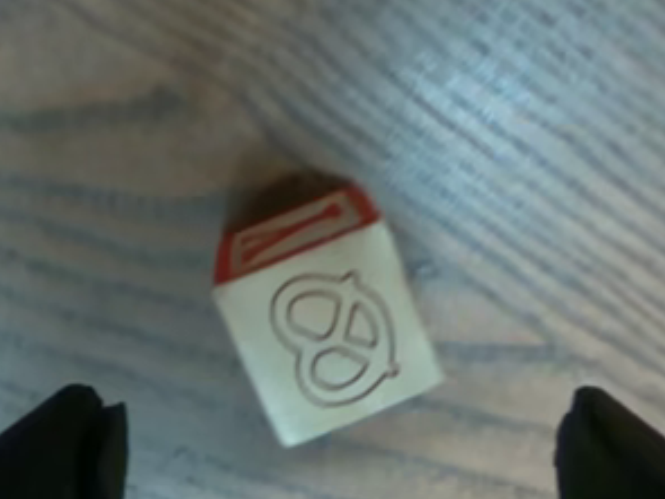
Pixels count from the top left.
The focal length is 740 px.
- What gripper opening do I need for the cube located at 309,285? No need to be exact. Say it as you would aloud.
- Three centimetres
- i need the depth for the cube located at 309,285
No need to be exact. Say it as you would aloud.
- Twelve centimetres
